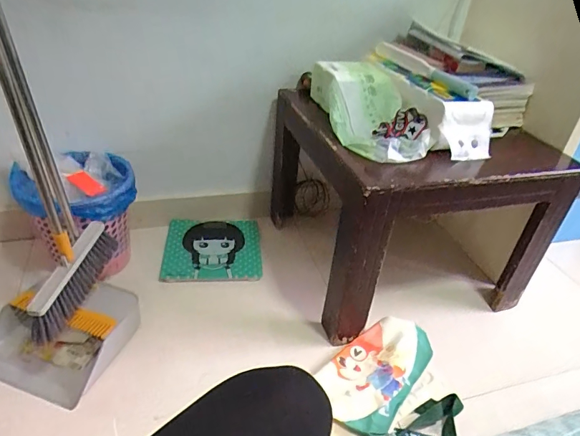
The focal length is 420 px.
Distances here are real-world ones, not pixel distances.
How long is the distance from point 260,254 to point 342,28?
0.648 meters

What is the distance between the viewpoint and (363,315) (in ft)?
3.120

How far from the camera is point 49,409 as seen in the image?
816mm

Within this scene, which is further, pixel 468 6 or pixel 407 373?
pixel 468 6

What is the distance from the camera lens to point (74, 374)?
0.862 meters

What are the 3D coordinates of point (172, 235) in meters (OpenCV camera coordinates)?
(-0.339, 0.051, 1.222)

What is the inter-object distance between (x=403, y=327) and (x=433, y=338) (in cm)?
11.0

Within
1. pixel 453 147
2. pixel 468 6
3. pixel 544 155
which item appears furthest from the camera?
pixel 468 6

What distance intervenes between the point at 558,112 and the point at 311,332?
792mm

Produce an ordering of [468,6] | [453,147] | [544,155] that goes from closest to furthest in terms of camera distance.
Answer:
[453,147]
[544,155]
[468,6]

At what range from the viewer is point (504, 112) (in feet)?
3.497

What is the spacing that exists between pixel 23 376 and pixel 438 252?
1071mm

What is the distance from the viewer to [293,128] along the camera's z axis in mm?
1235

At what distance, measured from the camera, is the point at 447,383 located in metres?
0.983

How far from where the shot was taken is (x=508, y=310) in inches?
44.91

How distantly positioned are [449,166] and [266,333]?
22.78 inches

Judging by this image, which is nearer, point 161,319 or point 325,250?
point 161,319

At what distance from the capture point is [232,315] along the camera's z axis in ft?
3.501

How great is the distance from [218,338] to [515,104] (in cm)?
94.7

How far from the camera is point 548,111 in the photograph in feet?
3.350

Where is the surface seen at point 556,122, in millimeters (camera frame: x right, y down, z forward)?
(638, -227, 1000)

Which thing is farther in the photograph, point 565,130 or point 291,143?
point 291,143

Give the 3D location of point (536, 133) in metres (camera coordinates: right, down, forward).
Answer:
(0.621, -0.212, 1.053)
